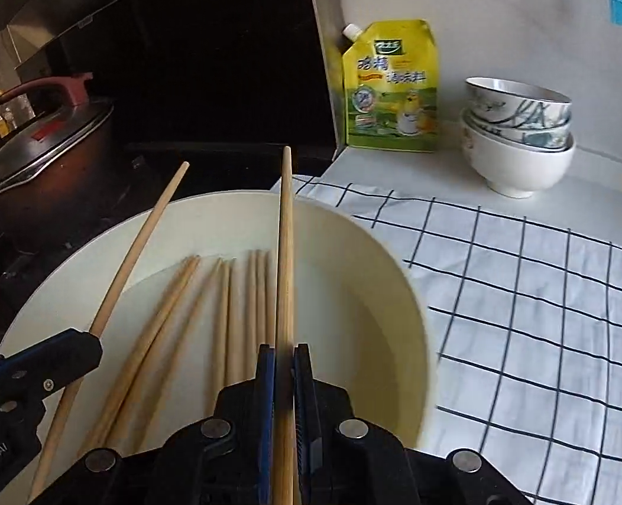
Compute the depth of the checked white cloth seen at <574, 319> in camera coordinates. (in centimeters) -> 23.6 cm
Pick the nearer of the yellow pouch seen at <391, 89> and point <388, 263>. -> point <388, 263>
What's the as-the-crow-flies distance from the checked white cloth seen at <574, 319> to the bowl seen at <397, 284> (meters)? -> 0.175 m
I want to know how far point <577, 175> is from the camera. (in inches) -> 14.9 in
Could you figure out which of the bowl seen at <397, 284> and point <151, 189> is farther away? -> point <151, 189>
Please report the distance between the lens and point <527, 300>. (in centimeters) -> 25.8 cm
